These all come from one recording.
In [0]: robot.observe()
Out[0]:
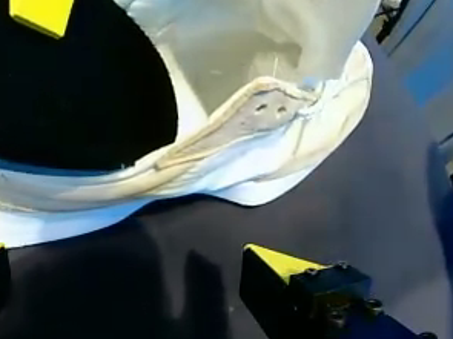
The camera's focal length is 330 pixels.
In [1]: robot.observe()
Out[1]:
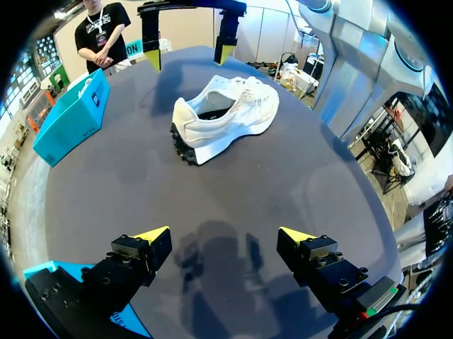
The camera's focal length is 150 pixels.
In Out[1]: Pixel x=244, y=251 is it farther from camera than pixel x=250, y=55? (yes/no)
no
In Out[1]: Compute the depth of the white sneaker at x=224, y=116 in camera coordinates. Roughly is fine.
24 cm
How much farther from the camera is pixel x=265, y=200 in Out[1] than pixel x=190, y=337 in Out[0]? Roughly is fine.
9 cm
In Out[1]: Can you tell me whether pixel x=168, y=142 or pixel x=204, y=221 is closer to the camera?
pixel x=204, y=221
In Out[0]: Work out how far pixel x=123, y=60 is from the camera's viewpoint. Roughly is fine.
11 cm
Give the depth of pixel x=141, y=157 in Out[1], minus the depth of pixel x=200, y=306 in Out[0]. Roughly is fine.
12 cm
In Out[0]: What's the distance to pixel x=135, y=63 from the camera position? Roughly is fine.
11 cm
